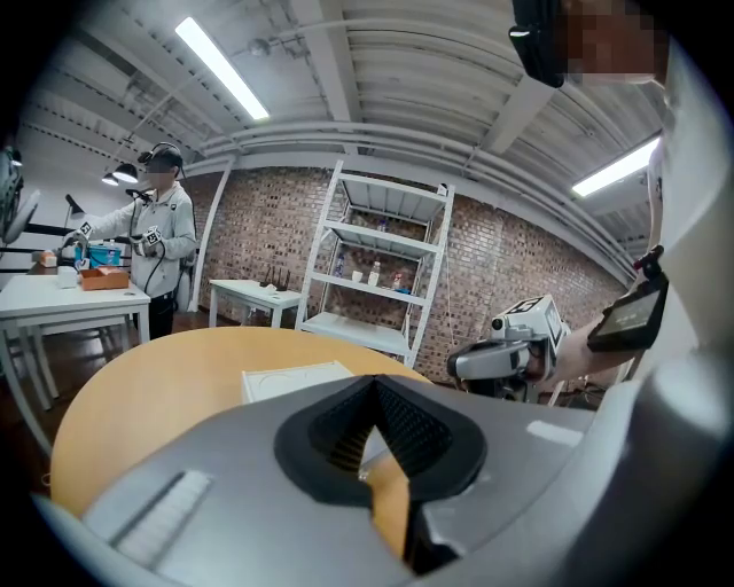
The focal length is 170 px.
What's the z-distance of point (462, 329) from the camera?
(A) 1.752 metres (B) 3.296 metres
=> A
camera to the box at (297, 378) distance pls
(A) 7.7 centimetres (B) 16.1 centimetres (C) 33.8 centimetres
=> C
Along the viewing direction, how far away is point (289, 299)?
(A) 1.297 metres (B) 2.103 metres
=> A
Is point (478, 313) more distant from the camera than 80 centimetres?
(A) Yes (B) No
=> A
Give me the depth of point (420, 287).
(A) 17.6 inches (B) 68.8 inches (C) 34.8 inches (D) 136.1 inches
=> B
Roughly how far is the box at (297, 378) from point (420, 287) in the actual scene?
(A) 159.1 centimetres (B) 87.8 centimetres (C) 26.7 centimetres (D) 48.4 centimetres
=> A
